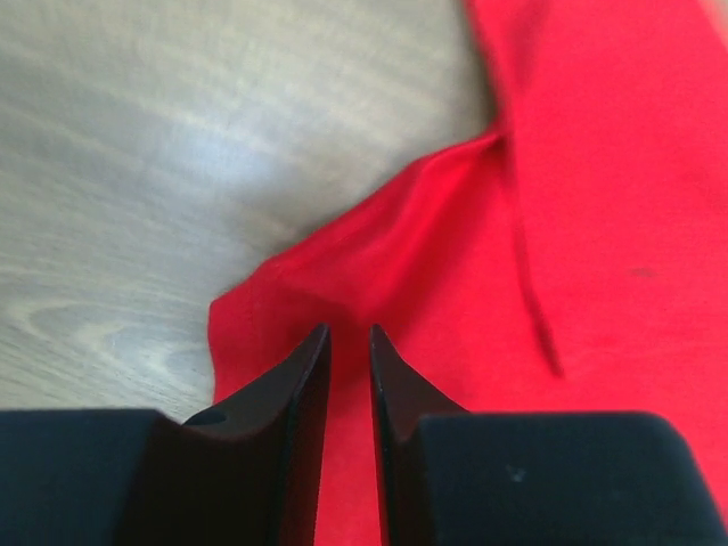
Compute the depth of point 436,242 in camera coordinates. (Unit: inches) Answer in a sentence.
=> The depth is 6.3 inches.
How far does the camera sit from point 16,79, in inches? Tell me briefly.
=> 5.5 inches from the camera.
I'd like the distance from the camera to point 410,392. (Unit: inches) Answer in a sentence.
=> That's 3.4 inches.
Depth reading at point 364,291, in inches? Answer in a sentence.
=> That's 6.3 inches.
